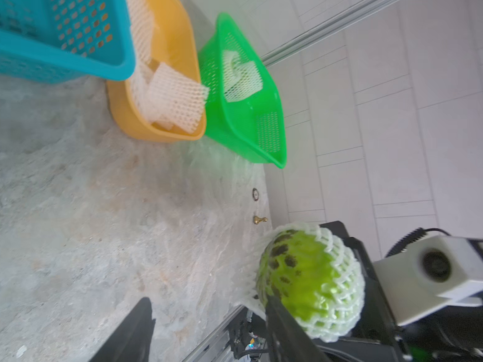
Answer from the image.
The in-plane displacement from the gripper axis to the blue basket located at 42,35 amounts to 0.192 m left and 0.124 m up.
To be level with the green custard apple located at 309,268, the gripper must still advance 0.039 m.
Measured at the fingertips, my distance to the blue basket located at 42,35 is 0.319 m.
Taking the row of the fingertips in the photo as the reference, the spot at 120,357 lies below it.
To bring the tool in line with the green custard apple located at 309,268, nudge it right.
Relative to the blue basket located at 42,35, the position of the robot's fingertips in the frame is lower.
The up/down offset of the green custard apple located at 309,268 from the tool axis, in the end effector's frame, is 0.022 m down.
